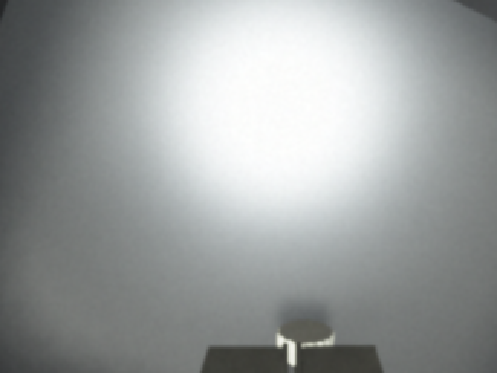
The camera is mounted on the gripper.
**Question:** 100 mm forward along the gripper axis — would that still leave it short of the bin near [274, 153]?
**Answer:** no

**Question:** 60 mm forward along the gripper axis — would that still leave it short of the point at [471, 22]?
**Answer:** no

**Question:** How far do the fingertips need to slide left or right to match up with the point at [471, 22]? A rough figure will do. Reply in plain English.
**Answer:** Measured left/right from the fingertips, the point at [471, 22] sits 4 cm right.

